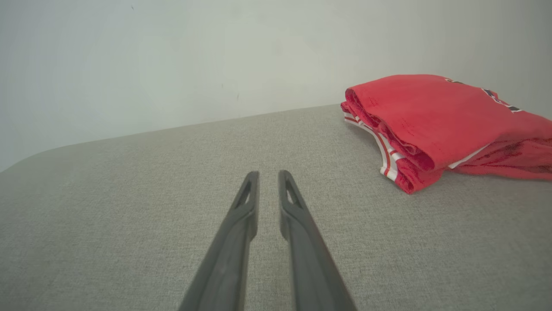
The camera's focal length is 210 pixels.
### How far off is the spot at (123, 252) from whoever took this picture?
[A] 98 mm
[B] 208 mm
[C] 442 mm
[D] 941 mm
[B]

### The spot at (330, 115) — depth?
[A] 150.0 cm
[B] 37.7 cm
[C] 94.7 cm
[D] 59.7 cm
[B]

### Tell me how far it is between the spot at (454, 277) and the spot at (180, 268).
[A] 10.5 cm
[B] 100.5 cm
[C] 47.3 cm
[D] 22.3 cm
[D]

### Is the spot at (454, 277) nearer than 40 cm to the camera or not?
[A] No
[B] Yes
[B]

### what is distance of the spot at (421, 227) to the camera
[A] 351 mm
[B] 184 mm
[B]

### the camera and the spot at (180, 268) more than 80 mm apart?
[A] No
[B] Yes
[B]

